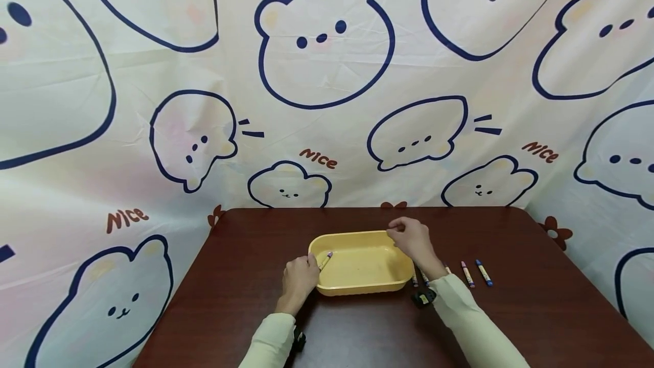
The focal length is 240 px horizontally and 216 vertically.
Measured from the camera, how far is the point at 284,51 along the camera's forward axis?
19.57 inches

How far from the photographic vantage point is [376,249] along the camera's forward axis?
0.647 m

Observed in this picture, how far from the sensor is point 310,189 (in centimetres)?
75.0

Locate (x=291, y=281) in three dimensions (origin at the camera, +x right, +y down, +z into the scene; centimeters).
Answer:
(-8.6, 22.4, 50.7)

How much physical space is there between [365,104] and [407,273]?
0.474m

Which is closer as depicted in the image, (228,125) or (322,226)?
(228,125)

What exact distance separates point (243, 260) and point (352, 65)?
0.594 meters

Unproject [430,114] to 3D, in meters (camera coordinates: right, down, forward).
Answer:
(0.248, -0.197, 0.618)

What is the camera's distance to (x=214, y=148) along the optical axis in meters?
0.663

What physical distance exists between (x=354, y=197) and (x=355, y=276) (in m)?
0.280

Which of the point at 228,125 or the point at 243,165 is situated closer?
the point at 228,125

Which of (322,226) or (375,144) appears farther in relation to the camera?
(322,226)

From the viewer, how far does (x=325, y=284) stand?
0.595m

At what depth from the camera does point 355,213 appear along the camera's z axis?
81.6cm

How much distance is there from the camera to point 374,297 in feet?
1.861

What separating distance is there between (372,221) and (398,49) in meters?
0.528

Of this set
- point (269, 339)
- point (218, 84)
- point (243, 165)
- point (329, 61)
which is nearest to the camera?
point (269, 339)

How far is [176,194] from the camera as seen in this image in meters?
0.555

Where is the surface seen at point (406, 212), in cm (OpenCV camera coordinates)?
(24.7, 10.3, 82.1)

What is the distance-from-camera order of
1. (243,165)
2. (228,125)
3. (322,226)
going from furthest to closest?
1. (322,226)
2. (243,165)
3. (228,125)

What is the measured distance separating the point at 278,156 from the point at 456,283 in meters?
0.515

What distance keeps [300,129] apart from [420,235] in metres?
0.384

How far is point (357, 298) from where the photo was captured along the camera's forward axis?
57.1 centimetres
